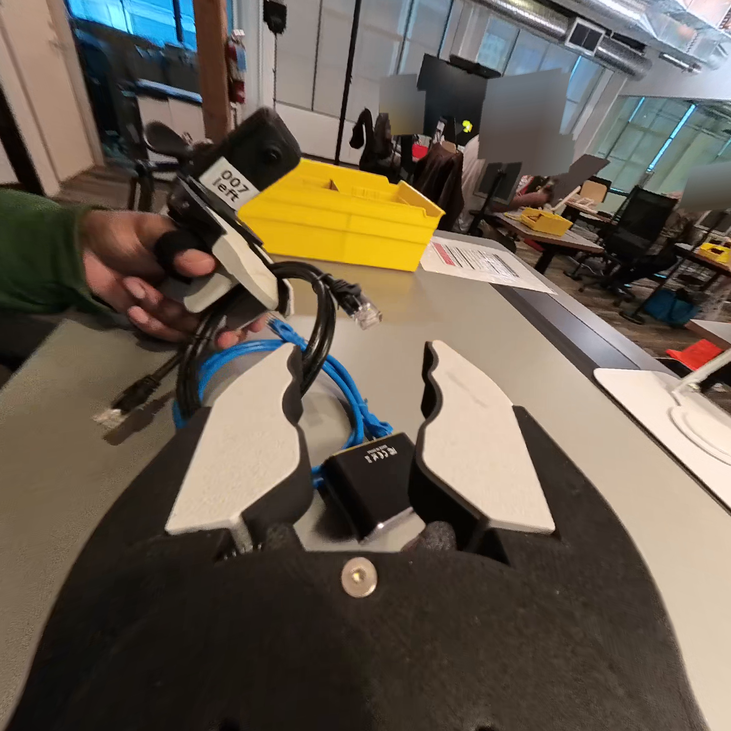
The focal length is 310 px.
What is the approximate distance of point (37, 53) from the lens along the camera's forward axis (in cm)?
233.1

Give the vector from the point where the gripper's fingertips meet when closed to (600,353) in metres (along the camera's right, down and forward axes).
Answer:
(0.352, -0.009, 0.312)

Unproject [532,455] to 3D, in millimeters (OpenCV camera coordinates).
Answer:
(41, 22, 75)

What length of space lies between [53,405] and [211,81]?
288.6 centimetres

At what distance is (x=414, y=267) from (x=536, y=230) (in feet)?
7.319

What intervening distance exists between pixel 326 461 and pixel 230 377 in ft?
0.411

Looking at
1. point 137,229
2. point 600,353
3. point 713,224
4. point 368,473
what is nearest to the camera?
point 368,473

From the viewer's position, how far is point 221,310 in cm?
21.3

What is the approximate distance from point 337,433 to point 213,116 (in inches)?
115.82

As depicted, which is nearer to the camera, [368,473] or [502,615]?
[502,615]

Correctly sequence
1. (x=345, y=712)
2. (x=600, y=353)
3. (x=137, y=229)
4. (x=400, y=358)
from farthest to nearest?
(x=600, y=353) > (x=400, y=358) > (x=137, y=229) > (x=345, y=712)

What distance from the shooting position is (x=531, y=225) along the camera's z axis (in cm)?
223.2

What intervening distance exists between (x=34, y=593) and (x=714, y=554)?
433 millimetres

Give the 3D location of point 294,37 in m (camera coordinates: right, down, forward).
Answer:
(-1.059, -4.896, 4.572)

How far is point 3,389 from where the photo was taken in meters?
0.210

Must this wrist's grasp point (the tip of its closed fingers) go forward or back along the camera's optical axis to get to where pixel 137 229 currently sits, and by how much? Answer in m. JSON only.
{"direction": "forward", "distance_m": 0.077}

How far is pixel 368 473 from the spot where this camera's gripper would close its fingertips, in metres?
0.090

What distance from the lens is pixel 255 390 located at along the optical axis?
0.098 metres

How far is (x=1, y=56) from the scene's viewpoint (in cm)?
200.6

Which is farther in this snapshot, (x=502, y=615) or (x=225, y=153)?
(x=225, y=153)

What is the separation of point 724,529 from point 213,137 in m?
3.120

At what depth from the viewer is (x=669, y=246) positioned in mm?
3093

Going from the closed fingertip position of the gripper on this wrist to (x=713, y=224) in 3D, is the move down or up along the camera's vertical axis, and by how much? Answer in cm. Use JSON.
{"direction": "up", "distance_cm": 122.4}

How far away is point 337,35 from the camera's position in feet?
15.315

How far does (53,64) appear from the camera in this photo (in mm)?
2509

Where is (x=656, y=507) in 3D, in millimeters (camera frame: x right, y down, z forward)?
(247, 121, 260)

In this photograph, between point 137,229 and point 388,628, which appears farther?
point 137,229
